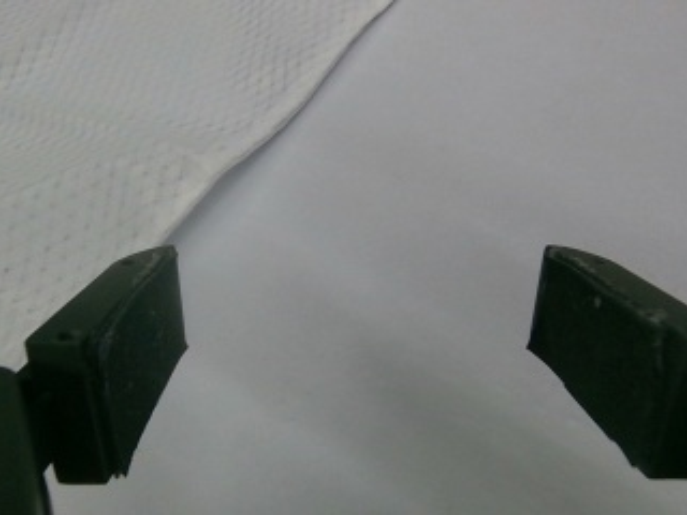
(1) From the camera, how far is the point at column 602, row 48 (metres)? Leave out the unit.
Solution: 0.211
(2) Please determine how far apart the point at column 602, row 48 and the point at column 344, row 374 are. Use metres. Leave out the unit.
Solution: 0.187
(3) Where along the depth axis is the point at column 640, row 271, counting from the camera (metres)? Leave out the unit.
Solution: 0.154
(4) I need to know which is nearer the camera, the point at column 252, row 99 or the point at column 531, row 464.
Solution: point at column 531, row 464
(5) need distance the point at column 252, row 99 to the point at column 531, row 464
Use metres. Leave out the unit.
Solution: 0.171
